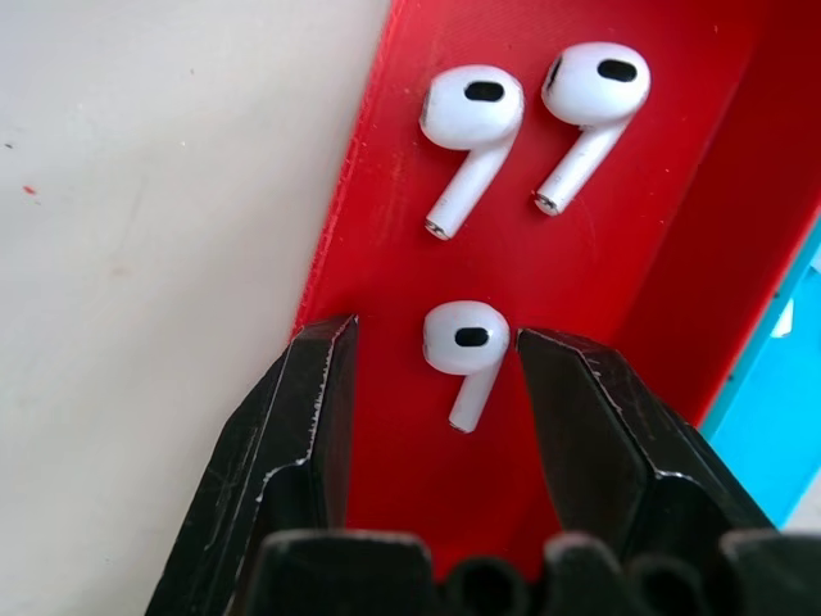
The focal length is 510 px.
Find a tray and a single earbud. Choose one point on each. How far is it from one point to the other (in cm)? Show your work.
Tray: at (642, 245), depth ≈ 10.8 cm
Single earbud: at (466, 354), depth ≈ 9.9 cm
Difference across the image ≈ 4.5 cm
Depth difference = 10.8 - 9.9 = 0.9 cm
Distance = √(difference across the image² + depth difference²) = √(4.5² + 0.9²) = 4.6 cm
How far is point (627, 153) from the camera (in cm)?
10.2
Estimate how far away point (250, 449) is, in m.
0.06
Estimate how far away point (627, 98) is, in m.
0.09
